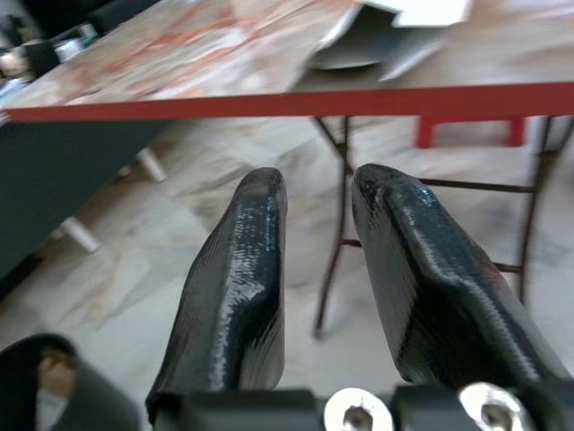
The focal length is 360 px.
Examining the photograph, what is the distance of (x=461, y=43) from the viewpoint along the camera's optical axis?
197 millimetres

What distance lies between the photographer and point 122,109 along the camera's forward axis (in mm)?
299

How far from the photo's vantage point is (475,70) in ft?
0.58

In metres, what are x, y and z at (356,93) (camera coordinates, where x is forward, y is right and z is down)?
(0.187, 0.036, -0.060)

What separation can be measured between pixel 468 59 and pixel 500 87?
0.03 metres

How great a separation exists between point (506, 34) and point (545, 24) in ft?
0.06

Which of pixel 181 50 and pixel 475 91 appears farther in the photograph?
pixel 181 50

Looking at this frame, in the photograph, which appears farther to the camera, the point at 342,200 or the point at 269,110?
the point at 342,200

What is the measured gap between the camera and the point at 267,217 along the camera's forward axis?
6.9cm

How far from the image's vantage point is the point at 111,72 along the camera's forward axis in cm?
38.0

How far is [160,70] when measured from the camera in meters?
0.33

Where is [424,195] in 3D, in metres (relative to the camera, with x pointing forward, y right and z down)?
(0.073, 0.028, -0.003)

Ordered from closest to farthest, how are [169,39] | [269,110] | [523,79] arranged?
[523,79] < [269,110] < [169,39]

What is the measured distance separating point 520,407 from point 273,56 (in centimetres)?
25.8

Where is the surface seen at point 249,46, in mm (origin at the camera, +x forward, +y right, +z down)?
(301, -30, -136)

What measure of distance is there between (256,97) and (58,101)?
0.819 feet

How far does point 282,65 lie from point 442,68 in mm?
107

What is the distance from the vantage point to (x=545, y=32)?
18.3 centimetres

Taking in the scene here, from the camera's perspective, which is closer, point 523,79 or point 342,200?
point 523,79

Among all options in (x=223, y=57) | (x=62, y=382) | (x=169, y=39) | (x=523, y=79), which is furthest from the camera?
(x=62, y=382)

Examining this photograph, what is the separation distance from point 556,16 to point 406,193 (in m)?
0.19

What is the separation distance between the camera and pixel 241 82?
0.25 metres

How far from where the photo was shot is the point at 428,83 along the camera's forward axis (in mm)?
176
